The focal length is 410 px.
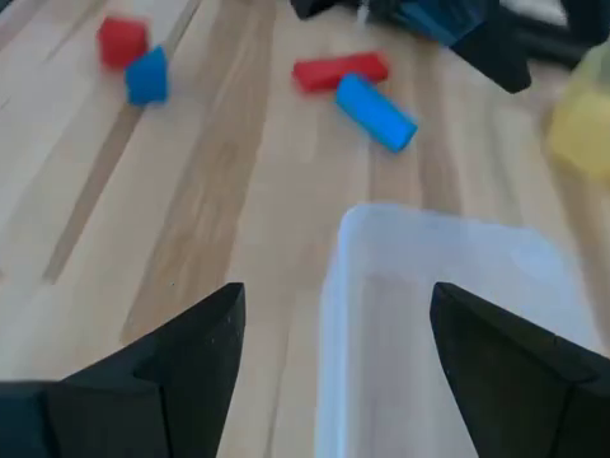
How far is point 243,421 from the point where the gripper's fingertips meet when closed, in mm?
134

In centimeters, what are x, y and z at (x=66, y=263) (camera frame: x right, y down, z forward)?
(-13.9, 2.0, 23.8)

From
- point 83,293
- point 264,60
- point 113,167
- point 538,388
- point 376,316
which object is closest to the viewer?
point 538,388

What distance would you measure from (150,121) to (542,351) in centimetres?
31.2

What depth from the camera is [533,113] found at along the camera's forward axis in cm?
43.5

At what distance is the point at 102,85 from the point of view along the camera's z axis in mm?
329

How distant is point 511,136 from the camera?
1.322ft

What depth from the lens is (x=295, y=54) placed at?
41.0 cm

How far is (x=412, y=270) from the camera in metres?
0.285

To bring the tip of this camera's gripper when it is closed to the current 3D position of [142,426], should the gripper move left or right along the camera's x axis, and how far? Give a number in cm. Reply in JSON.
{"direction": "left", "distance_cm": 3.1}

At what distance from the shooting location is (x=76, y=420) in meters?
0.041

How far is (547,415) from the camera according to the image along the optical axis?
6.4 cm

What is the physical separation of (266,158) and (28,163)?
162 mm

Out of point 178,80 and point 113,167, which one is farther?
point 178,80

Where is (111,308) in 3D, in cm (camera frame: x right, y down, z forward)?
(-10.8, 4.4, 22.8)

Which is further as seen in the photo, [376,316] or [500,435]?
[376,316]

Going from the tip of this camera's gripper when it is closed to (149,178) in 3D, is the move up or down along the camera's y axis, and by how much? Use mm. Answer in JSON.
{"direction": "up", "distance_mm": 54}

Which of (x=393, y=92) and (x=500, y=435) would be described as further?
(x=393, y=92)

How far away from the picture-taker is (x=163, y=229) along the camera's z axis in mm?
264

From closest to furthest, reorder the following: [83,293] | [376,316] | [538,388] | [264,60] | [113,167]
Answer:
[538,388] < [83,293] < [376,316] < [113,167] < [264,60]

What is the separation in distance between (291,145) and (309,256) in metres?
0.104

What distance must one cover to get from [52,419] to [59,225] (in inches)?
9.82

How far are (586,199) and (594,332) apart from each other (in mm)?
139

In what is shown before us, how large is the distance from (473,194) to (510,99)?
6.48 inches

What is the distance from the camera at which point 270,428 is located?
0.210 m

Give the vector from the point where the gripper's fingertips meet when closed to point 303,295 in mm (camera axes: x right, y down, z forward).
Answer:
(-11, 23, 148)

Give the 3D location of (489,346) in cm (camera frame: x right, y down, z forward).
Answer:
(3.6, 2.3, 7.9)
